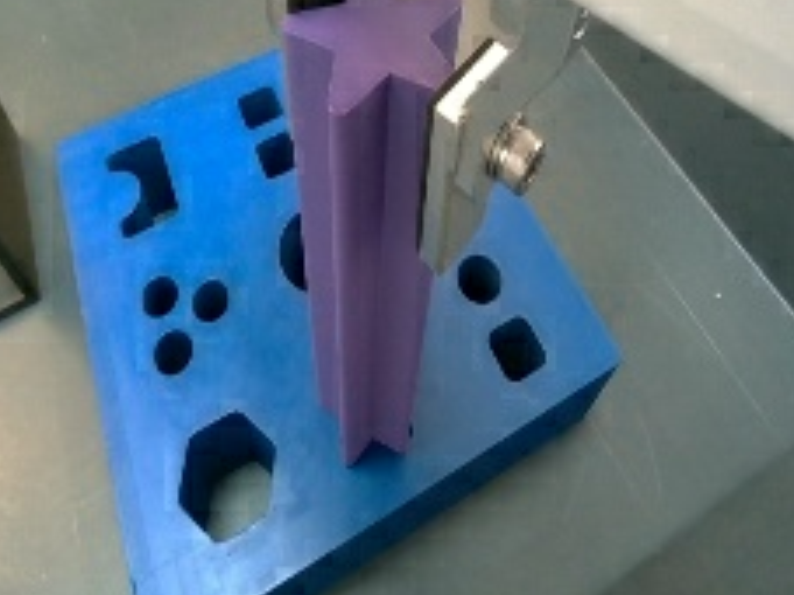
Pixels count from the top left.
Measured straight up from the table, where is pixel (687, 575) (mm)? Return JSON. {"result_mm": 20}
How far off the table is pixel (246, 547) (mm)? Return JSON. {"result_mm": 49}
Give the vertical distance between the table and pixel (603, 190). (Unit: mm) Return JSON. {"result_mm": 0}
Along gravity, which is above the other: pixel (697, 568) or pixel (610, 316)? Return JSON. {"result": "pixel (697, 568)"}
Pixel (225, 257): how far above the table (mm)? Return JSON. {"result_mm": 49}
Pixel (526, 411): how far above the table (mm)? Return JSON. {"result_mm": 49}
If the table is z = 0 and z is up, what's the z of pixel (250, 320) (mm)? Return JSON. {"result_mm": 49}
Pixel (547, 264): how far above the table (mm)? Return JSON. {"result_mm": 49}
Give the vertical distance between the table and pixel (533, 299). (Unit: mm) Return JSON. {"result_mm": 49}
